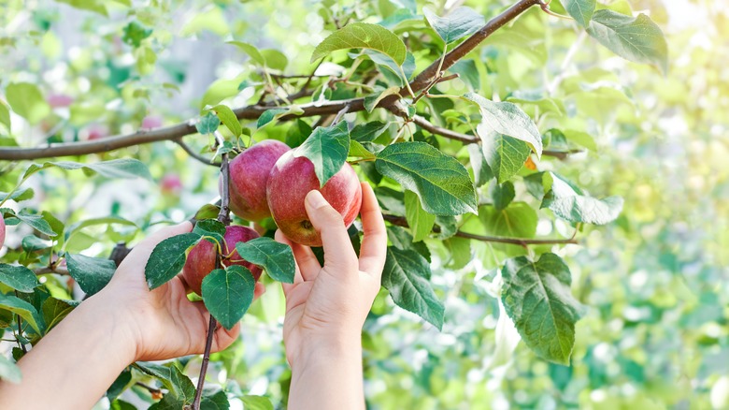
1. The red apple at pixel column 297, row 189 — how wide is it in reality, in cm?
6.8 centimeters
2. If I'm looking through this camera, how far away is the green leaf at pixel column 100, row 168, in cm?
80.3 centimeters
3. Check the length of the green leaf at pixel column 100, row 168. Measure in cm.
9.9 centimeters
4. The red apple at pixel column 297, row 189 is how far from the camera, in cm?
72.5 centimeters
